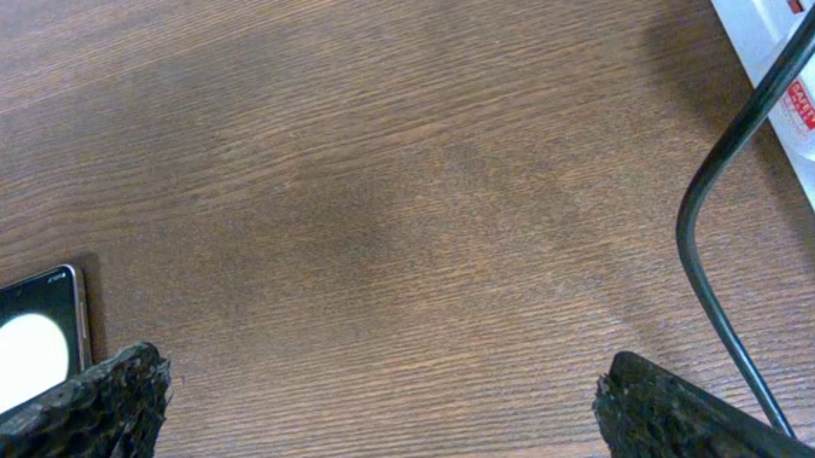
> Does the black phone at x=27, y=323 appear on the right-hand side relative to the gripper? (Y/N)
N
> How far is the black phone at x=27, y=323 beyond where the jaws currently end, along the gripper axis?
Around 12.2 centimetres forward.
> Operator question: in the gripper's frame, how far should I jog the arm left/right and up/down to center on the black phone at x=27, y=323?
Go 19.3 centimetres left and 8.9 centimetres down.
